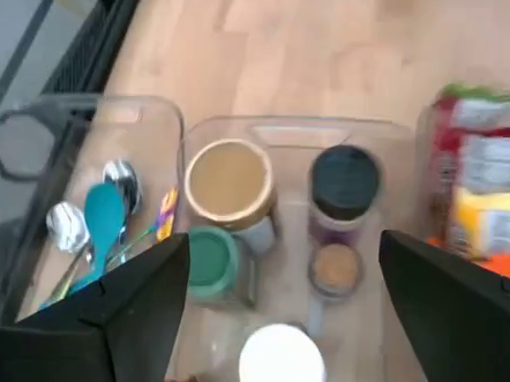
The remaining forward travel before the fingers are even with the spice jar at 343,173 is 12.0 cm.
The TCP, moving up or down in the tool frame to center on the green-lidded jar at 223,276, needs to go 7.3 cm down.
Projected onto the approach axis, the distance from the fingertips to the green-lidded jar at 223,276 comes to 8.9 cm.
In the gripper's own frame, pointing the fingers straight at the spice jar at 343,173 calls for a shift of 4.8 cm right and 2.0 cm down.
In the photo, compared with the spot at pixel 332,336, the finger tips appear higher.
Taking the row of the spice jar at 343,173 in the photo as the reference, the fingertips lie below it.
